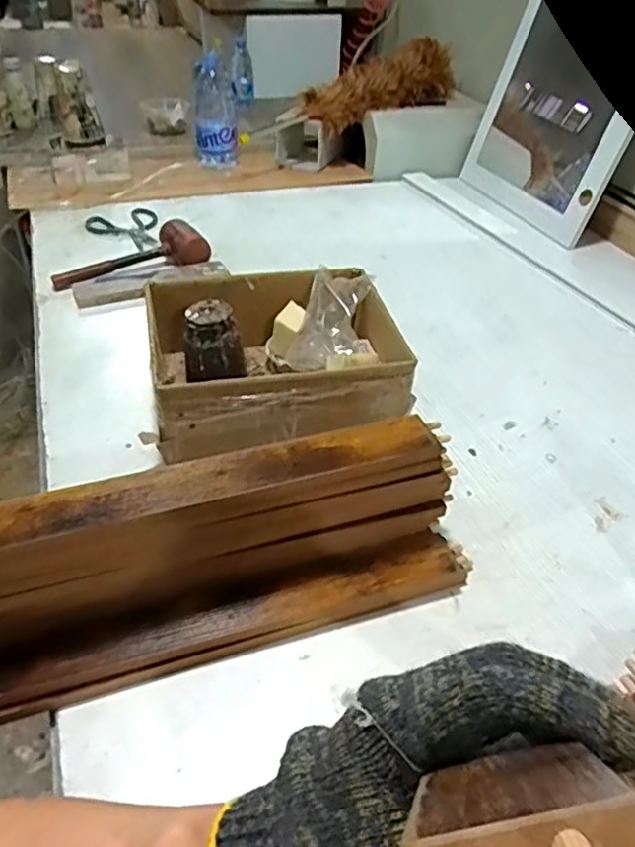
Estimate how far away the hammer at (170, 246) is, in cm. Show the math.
Edges: (51, 277), (209, 245)
Physical span parallel to the image plane ≈ 29.3 cm
Apparent span = √((209 − 51)² + (277 − 245)²) = 161 px
Focal length ≈ 640 px
Depth = focal length × physical span ÷ apparent span = 640 × 29.3 ÷ 161 = 116.5 cm
